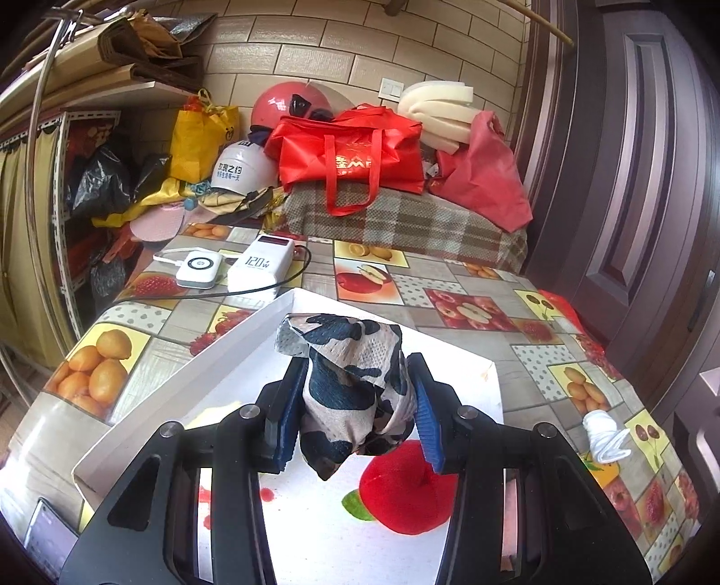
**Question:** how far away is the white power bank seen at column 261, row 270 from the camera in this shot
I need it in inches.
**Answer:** Looks like 13.4 in.

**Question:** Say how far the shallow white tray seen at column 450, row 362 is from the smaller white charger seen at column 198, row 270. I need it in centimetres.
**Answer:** Somewhere around 34.3 cm.

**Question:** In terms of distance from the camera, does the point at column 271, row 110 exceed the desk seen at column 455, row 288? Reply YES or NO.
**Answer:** YES

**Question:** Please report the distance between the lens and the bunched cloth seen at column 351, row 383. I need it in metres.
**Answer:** Close to 0.084 m.

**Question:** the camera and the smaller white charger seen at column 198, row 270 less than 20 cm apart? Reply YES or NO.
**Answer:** NO

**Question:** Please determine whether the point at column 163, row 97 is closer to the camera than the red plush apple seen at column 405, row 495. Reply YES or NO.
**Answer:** NO

